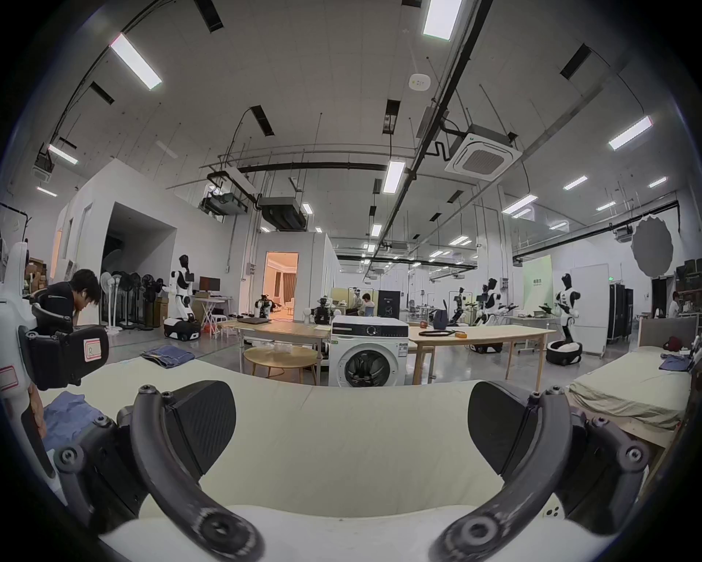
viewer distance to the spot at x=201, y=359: 7.5 ft
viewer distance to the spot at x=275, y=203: 16.6 ft
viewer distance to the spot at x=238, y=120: 12.7 ft
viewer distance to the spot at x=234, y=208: 17.3 ft
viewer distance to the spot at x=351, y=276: 29.7 ft
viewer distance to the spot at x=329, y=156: 18.5 ft
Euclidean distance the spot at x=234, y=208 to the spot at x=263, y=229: 5.5 ft
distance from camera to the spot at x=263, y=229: 22.6 ft
